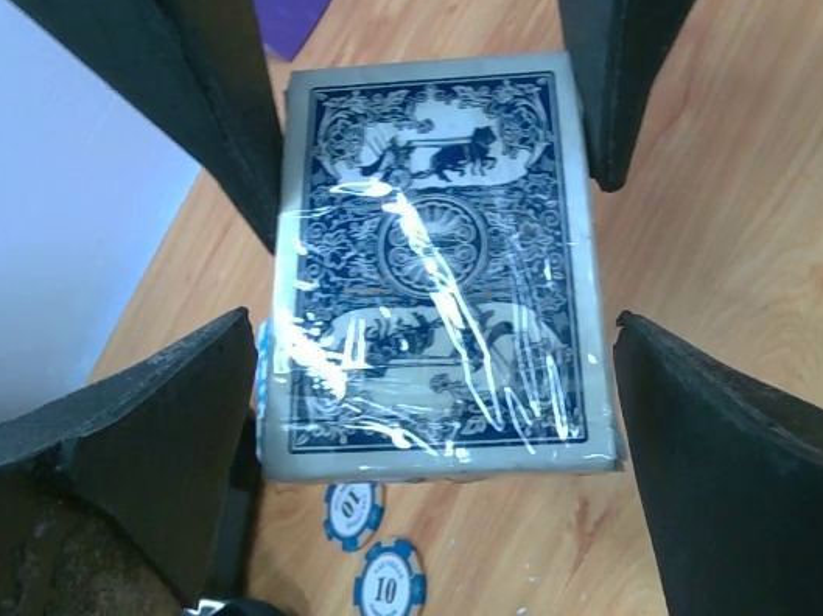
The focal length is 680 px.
The blue card deck near <437, 266> closer than 10 mm to the fingertips? -> no
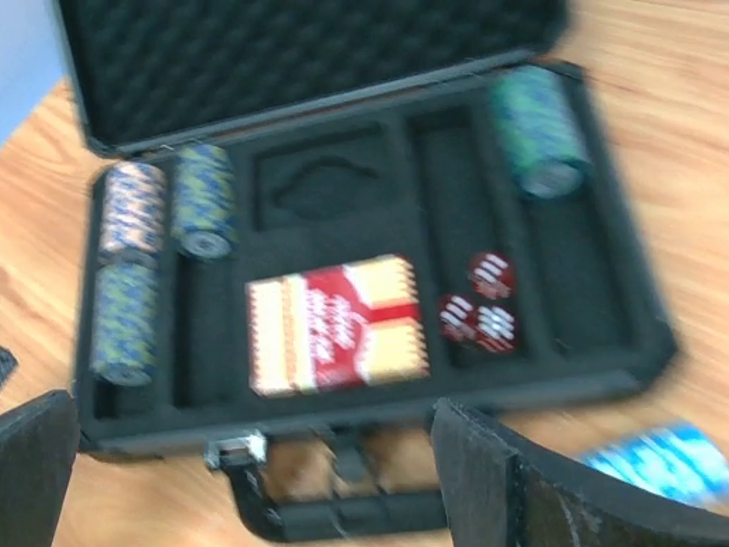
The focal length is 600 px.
The handle near <320, 508> closer than 140 mm to the fingertips? -> no
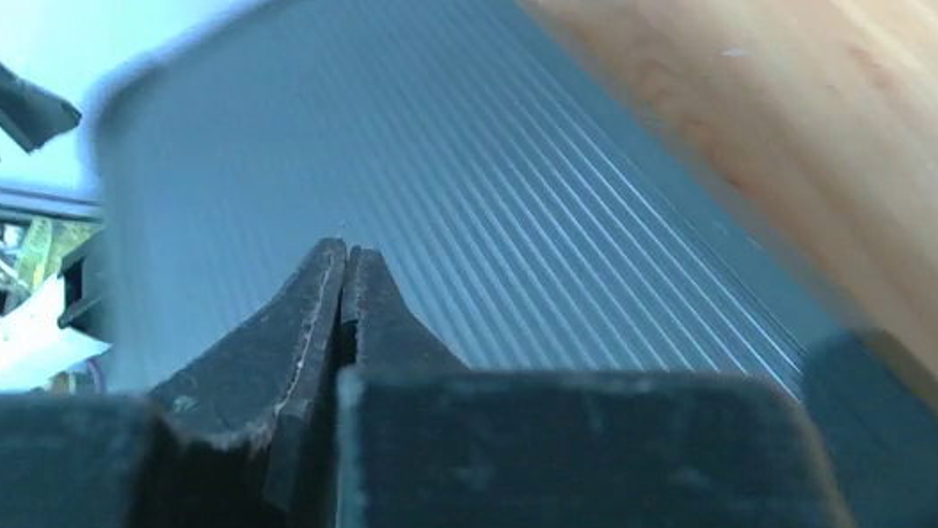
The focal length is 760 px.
The ribbed lid near <521, 189> closer than 290 mm to the fingertips? -> yes
